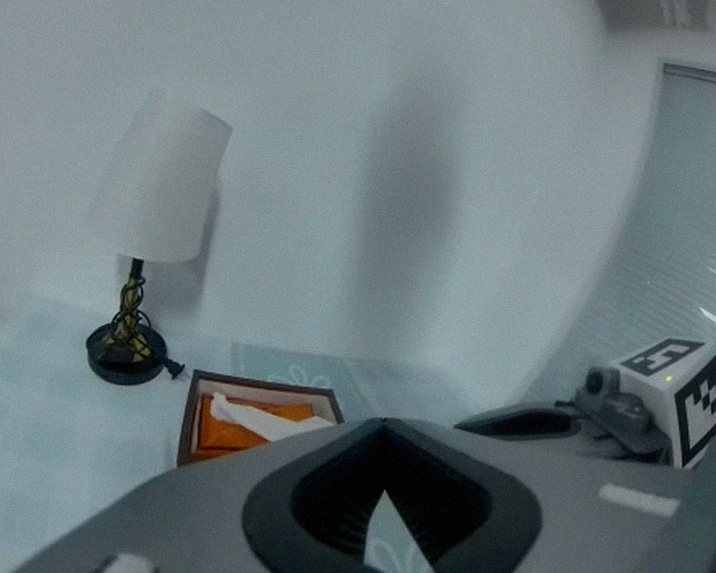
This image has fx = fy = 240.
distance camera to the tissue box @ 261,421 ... 0.24 m
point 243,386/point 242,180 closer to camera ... point 243,386
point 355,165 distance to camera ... 0.46 m
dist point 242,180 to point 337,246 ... 0.22 m
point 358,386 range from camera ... 0.56 m
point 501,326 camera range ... 0.75 m
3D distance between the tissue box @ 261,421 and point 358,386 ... 0.35 m
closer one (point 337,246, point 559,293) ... point 337,246
